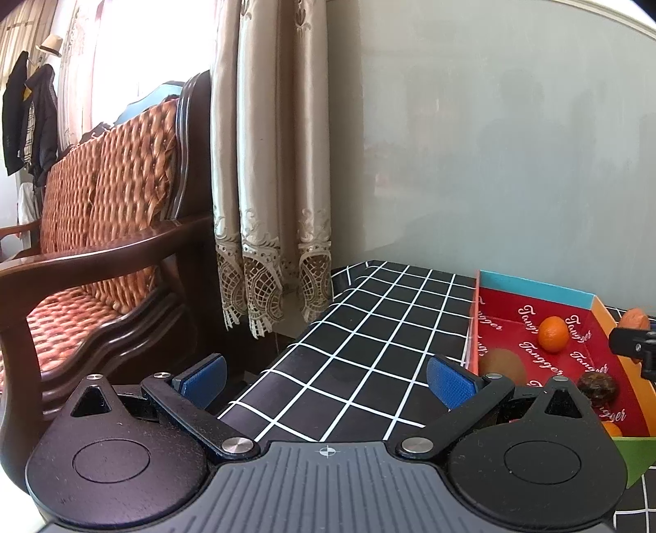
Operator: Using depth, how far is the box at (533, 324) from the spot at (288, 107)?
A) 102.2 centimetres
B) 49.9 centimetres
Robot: B
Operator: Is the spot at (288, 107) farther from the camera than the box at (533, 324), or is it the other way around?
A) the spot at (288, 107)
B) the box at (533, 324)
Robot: A
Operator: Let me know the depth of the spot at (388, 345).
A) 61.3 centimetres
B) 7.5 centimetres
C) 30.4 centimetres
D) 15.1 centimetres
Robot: C
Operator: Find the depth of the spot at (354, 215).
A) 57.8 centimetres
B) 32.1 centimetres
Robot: A
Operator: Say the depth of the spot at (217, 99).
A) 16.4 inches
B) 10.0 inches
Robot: A
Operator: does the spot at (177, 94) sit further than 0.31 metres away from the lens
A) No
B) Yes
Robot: B
